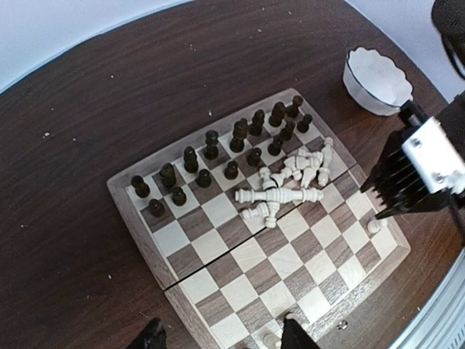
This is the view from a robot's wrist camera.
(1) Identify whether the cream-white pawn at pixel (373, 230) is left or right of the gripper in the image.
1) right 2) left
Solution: 1)
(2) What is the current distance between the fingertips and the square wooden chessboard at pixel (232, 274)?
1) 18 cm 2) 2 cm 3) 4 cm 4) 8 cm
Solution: 1)
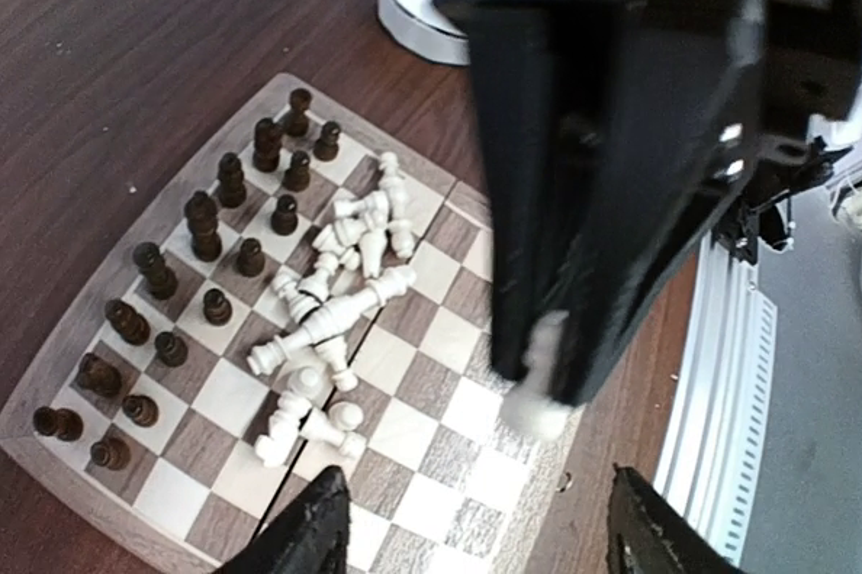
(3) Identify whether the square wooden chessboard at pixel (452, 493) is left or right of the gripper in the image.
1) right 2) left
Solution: 2)
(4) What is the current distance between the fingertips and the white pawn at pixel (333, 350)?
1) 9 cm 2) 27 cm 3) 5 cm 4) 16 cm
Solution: 4)
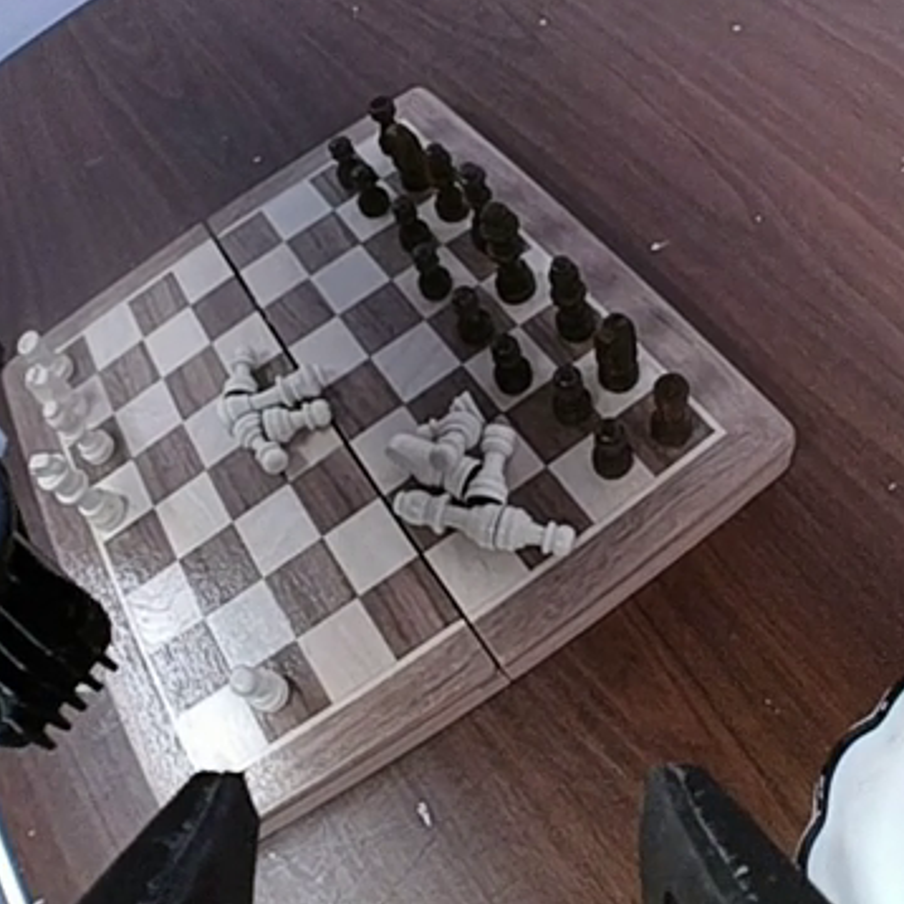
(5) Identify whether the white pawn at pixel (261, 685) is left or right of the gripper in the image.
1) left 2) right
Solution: 1)
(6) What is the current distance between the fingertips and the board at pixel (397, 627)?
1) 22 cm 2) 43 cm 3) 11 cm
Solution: 1)
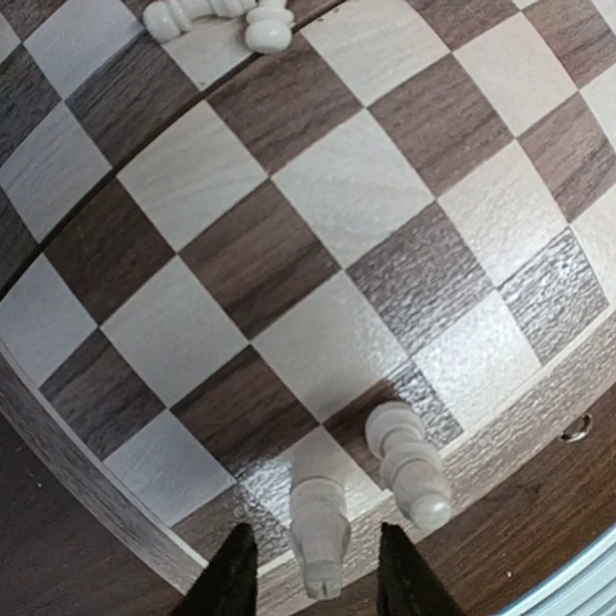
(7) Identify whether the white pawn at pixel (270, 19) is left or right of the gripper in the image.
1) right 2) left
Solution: 2)
